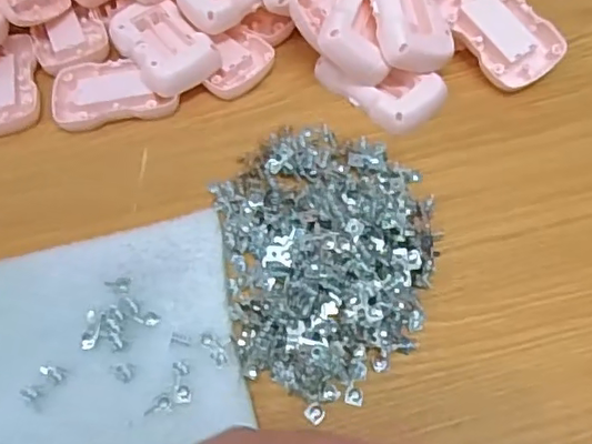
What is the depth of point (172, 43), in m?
0.440
